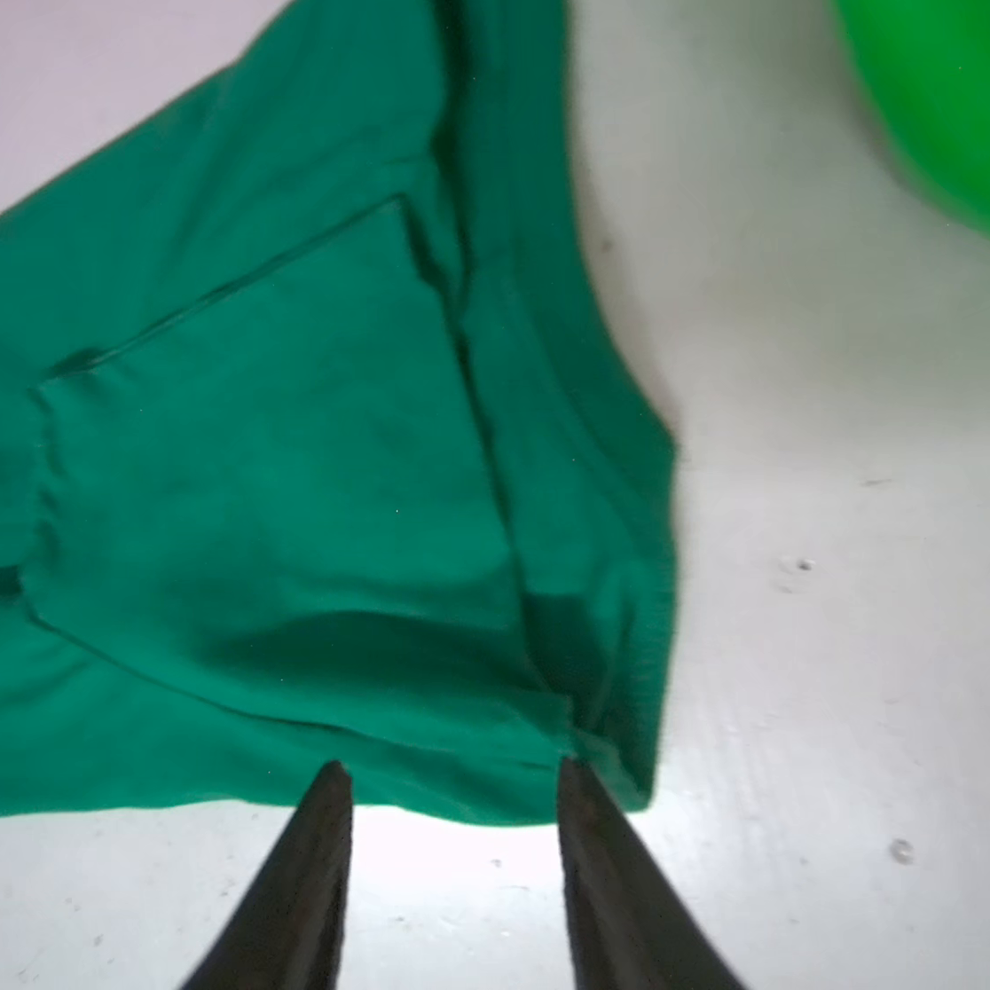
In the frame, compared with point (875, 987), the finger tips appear higher.
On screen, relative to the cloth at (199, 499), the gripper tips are lower.
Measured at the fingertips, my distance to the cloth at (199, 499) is 15.2 cm.
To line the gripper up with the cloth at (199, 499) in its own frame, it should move 8.8 cm to the left and 2.2 cm down.
